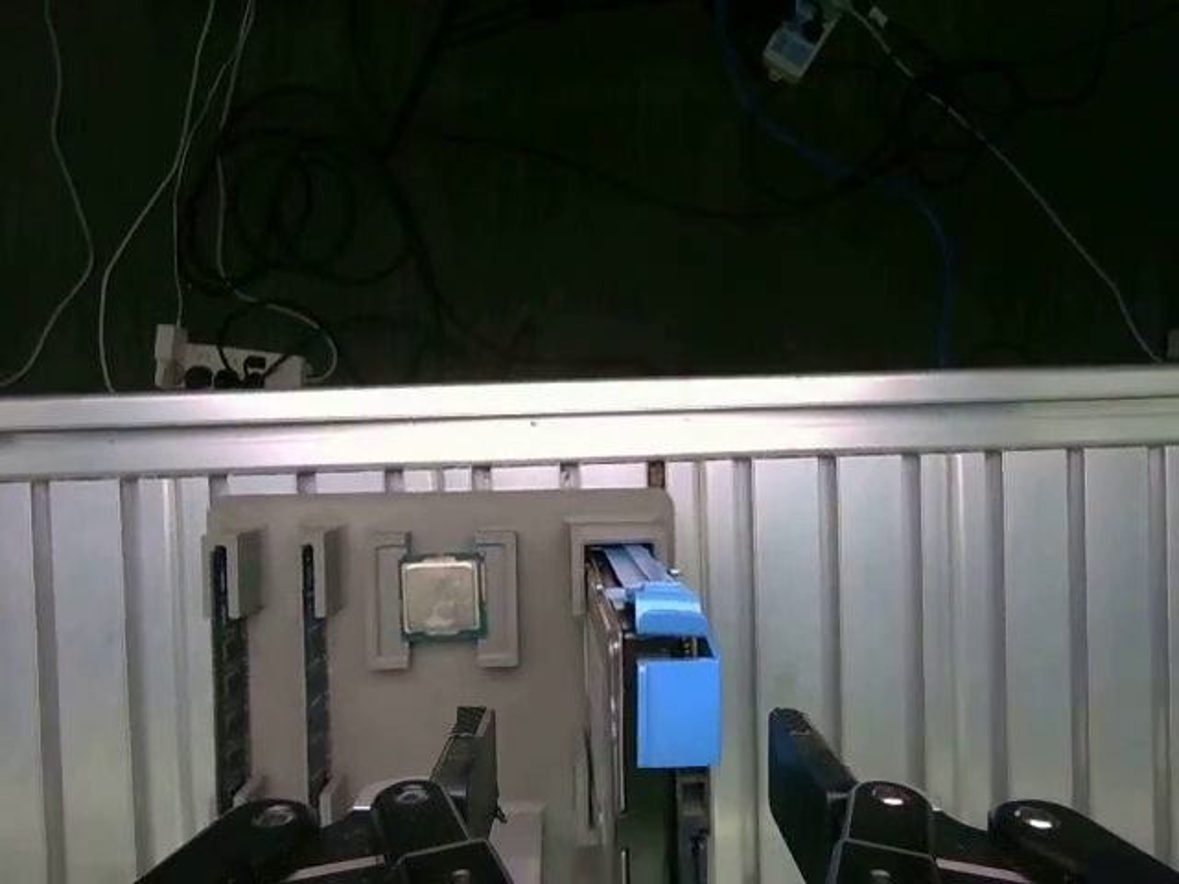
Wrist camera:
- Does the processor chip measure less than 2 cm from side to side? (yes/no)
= No
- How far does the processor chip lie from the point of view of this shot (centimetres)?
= 31.2
